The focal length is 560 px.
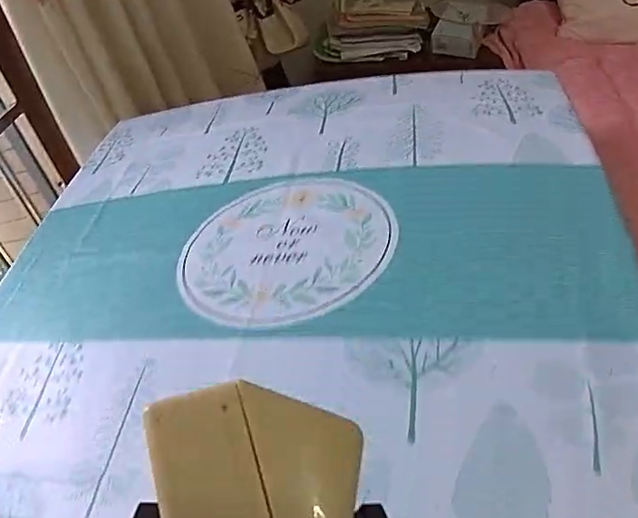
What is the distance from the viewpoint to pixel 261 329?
427 mm

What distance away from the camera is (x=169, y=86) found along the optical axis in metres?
0.990

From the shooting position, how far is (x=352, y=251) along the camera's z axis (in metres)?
0.476

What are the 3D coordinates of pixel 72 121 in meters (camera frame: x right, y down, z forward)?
(-0.421, -0.259, 0.889)

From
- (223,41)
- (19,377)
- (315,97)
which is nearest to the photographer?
(19,377)

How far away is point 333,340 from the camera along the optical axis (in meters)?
0.404

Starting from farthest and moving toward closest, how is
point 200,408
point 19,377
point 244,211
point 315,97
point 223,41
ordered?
point 223,41
point 315,97
point 244,211
point 19,377
point 200,408

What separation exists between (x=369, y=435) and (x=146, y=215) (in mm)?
383

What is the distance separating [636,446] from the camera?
0.289 m

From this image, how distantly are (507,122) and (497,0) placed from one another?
3.427 feet

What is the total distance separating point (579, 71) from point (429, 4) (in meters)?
0.532

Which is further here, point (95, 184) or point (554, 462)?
point (95, 184)

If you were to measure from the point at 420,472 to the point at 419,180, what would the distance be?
306mm

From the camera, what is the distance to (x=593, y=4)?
104.7cm

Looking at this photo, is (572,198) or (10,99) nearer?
(572,198)

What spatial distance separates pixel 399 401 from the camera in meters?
0.351

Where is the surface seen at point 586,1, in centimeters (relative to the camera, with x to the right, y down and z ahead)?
(60.5, -60.8, 105.5)

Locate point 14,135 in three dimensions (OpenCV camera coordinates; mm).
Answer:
(-571, -265, 938)

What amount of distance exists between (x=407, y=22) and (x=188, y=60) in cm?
53.9

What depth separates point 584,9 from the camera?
106.2 cm

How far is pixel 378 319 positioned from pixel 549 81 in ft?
1.519

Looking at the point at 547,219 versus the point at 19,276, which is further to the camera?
the point at 19,276

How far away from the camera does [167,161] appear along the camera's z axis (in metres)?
0.687
